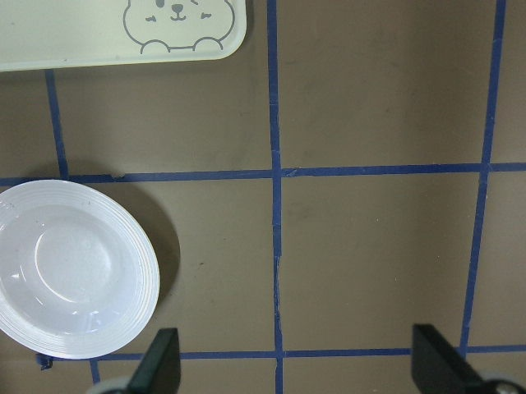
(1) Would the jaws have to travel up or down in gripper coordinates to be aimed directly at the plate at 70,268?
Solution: Down.
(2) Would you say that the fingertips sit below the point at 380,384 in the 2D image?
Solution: No.
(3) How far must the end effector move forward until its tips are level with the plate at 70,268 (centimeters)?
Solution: 29.7 centimeters.
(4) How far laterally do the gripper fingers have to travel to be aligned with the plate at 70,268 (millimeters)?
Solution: Left: 249 millimeters.
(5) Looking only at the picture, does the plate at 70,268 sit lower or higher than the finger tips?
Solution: Higher.
